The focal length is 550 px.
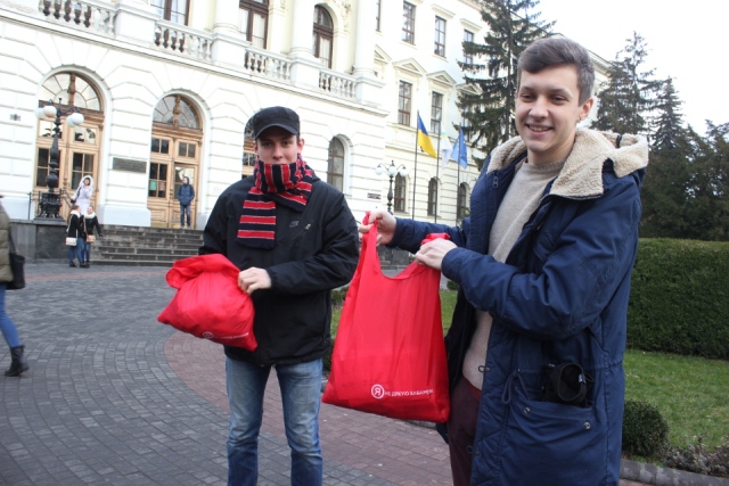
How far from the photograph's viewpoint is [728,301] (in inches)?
350

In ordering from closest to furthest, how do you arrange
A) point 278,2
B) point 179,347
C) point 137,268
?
point 179,347
point 137,268
point 278,2

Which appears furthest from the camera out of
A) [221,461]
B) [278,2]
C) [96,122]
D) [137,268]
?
[278,2]

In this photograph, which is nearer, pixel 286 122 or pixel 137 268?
pixel 286 122

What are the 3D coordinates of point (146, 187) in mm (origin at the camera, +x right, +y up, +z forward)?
(-8296, 2123, 20766)

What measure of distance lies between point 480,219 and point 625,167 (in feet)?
1.81

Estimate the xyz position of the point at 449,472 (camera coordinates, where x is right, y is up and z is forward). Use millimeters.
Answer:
(656, -1780, 4223)

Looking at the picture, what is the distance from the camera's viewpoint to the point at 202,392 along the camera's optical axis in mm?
5773

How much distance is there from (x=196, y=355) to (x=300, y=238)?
504cm

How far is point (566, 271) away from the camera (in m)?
1.56

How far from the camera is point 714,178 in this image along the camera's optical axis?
13734 millimetres

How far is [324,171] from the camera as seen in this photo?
26594mm

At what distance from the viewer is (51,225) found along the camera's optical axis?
52.6 feet

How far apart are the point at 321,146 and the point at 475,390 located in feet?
83.3

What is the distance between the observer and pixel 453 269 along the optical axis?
5.86 ft

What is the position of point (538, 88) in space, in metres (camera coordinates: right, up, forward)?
(0.56, 0.50, 1.76)

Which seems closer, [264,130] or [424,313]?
[424,313]

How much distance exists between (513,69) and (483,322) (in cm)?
3555

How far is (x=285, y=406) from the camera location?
292cm

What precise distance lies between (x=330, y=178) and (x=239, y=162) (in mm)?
5697

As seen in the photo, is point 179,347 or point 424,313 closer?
point 424,313

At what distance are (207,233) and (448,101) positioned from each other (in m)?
36.0

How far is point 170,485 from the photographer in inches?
146
